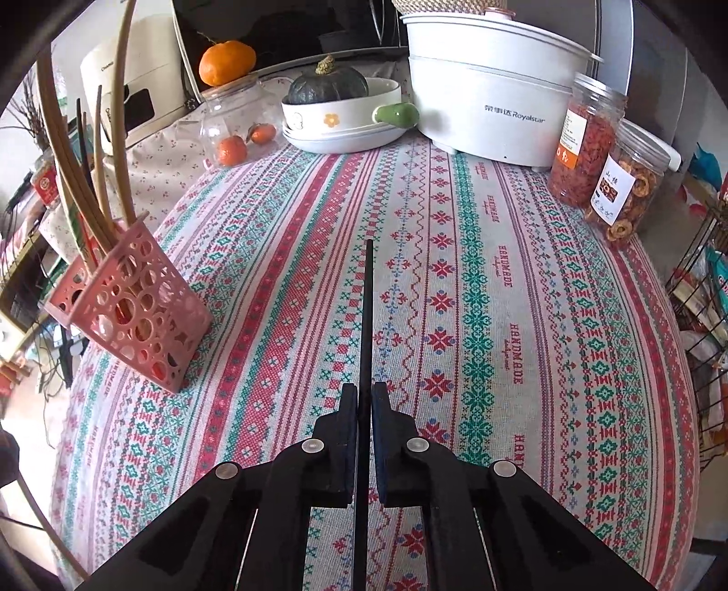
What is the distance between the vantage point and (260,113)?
0.305 m

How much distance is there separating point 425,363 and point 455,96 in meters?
0.265

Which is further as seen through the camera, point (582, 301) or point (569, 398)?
point (582, 301)

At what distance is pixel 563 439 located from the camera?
0.388ft

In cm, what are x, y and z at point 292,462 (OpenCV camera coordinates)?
(-2.1, 4.1, 7.1)

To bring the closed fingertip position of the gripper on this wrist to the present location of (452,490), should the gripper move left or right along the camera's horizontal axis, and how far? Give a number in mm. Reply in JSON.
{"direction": "right", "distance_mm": 20}

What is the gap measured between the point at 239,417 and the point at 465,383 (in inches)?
5.18

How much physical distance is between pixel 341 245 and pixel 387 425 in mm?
155

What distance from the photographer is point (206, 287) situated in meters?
0.203

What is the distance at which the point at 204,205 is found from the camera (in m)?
0.275

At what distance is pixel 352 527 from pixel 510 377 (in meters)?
0.118

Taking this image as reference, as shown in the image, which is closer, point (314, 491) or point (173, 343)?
point (314, 491)

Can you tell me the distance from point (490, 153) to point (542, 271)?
15.7 cm

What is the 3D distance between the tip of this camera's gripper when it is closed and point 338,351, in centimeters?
4.3

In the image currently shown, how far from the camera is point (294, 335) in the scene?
173 millimetres

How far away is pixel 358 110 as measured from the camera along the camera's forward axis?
237mm

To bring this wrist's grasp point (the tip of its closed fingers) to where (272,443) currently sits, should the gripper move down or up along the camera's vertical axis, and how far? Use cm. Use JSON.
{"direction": "down", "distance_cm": 3.1}

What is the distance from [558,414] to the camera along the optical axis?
127mm

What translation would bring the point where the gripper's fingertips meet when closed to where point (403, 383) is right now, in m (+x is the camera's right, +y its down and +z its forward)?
(0.019, -0.001, 0.021)

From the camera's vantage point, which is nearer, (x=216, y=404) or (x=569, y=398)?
(x=569, y=398)

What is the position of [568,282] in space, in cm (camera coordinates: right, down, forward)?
(15.5, -2.8, 17.4)

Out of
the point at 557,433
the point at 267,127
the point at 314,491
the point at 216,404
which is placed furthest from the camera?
the point at 267,127

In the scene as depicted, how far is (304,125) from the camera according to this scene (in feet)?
0.837

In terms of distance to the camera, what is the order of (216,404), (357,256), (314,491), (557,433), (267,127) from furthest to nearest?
(267,127)
(357,256)
(216,404)
(557,433)
(314,491)

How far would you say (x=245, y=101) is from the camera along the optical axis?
267mm

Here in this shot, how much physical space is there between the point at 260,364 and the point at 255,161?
0.301 m

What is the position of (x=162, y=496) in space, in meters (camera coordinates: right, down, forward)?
(-0.131, 0.114, 0.117)
